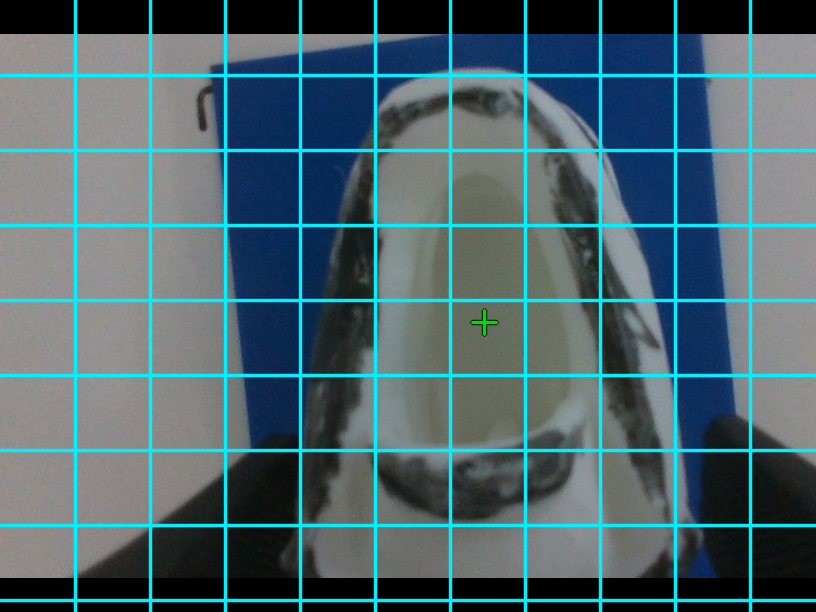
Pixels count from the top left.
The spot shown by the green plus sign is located 1.1 inches from the end effector's fingertips.
